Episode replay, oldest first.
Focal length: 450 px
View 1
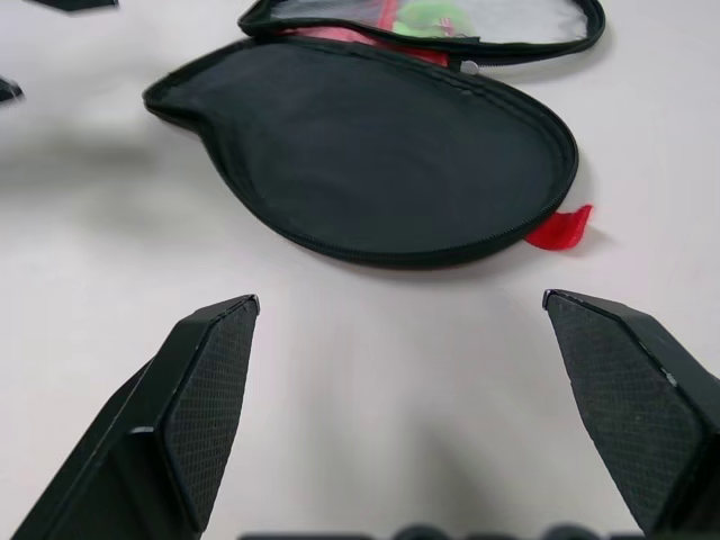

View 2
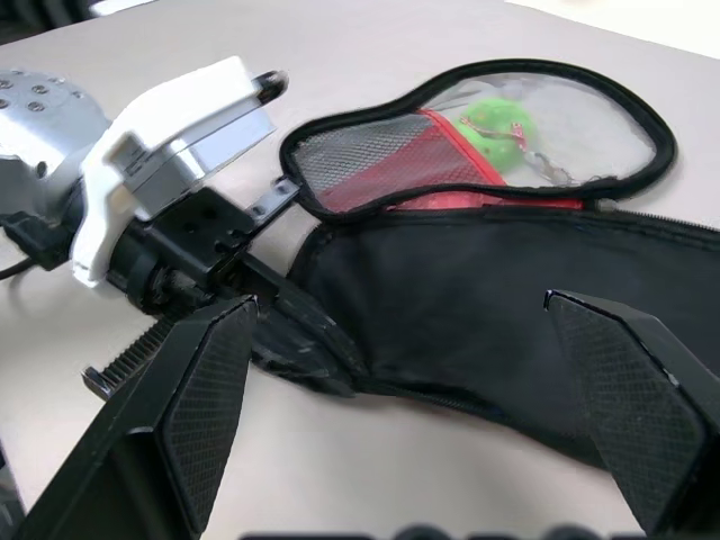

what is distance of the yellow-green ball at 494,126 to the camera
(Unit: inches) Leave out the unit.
14
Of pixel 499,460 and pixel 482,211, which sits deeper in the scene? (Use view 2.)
pixel 482,211
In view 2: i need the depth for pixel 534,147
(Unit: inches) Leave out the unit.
13
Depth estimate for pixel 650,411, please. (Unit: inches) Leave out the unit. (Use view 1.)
3
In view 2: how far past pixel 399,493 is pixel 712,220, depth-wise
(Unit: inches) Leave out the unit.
4
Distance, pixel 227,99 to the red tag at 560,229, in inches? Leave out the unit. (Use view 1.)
8
